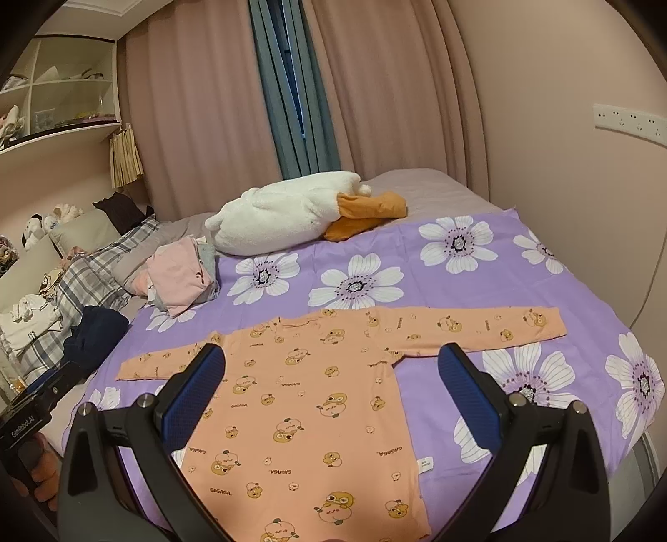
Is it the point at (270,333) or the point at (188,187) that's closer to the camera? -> point at (270,333)
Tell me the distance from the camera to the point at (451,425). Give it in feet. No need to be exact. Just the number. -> 1
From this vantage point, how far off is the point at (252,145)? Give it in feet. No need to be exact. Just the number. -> 5
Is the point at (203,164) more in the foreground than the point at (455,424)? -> nope
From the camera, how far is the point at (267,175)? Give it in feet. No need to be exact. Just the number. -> 5
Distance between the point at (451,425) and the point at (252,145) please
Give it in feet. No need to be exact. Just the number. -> 5
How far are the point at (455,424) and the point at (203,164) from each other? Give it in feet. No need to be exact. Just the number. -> 6
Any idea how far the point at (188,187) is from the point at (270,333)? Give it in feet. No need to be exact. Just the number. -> 5
